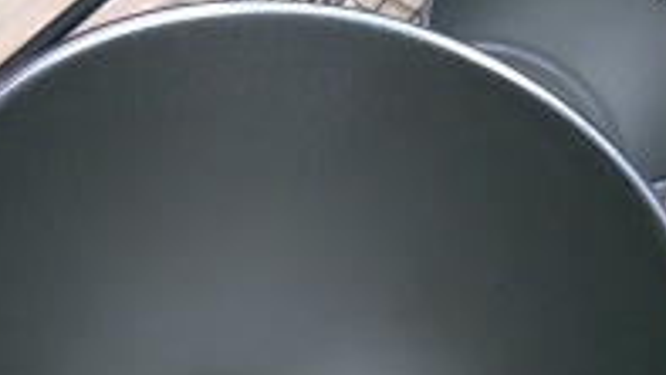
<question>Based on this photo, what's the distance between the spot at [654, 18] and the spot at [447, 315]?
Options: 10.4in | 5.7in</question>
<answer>5.7in</answer>
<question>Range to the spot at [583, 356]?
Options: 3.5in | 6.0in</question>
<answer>3.5in</answer>
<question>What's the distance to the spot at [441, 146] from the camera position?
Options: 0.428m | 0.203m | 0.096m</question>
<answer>0.096m</answer>
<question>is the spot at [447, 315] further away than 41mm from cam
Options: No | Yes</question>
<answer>Yes</answer>
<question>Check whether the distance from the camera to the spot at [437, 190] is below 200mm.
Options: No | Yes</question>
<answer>Yes</answer>
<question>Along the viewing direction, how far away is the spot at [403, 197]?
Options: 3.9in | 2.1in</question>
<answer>3.9in</answer>
